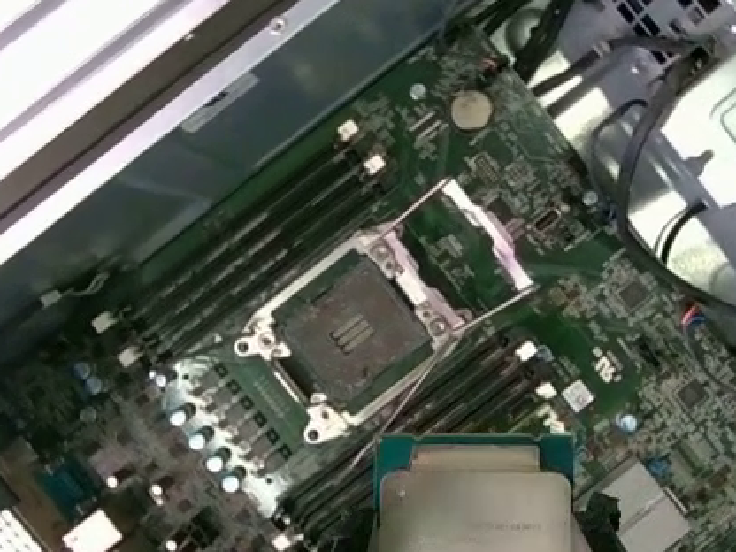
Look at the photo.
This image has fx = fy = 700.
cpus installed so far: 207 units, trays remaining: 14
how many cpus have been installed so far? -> 207 cpus have been installed so far.
Of the spot at (188,154) and the socket seen at (340,331), which has the smaller depth? Return JSON. -> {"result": "spot at (188,154)"}
How far into the scene is the spot at (579,268), counting from the camera? Report lengths in centimeters. Return JSON. -> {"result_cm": 34.5}
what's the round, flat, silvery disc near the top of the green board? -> a coin cell battery
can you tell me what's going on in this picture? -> a processor is being held over a green computer motherboard inside a metal case, with the empty cpu socket open in the middle.
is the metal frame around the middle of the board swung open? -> yes, it's open
